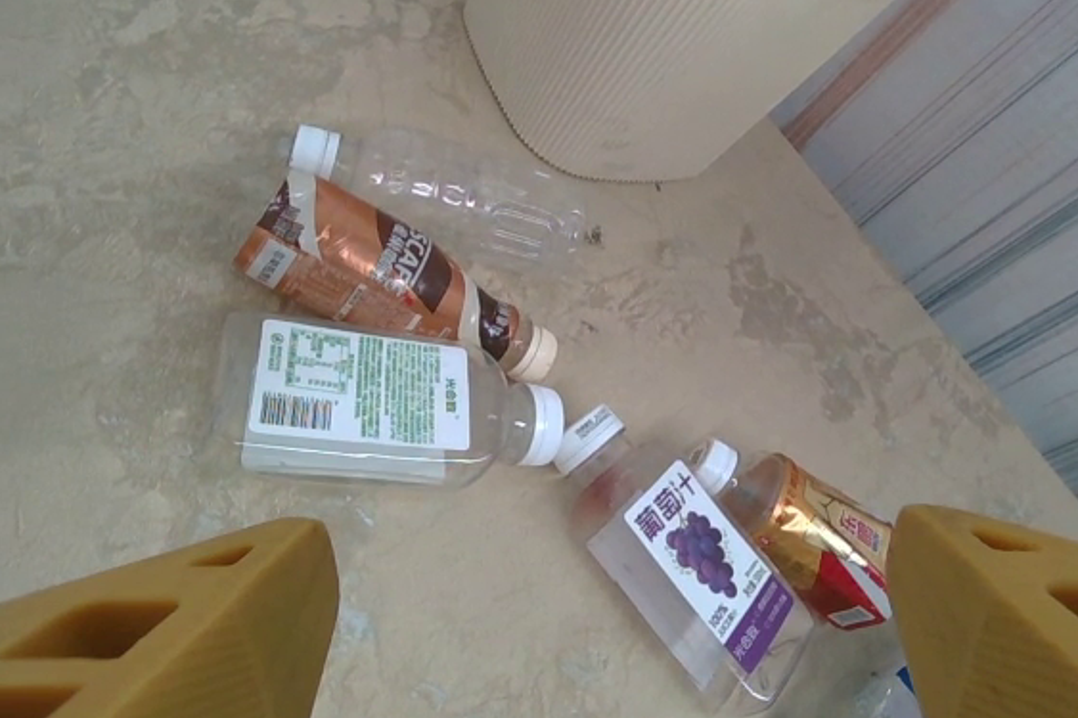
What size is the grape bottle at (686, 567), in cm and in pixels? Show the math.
Actual size ≈ 15.6 cm
Edges: (576, 423), (781, 691)
Size in the image = √((781 - 576)² + (691 - 423)²) = 337 px
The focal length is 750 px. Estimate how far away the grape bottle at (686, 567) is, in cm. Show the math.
Depth = focal length × actual size / size in the image = 750 × 15.6 / 337 = 34.7 cm
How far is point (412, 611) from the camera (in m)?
0.323
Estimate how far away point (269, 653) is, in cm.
7.7
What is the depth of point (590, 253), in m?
0.506
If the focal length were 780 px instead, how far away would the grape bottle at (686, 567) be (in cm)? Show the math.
Depth = focal length × actual size / size in the image = 780 × 15.6 / 337 = 36.1 cm
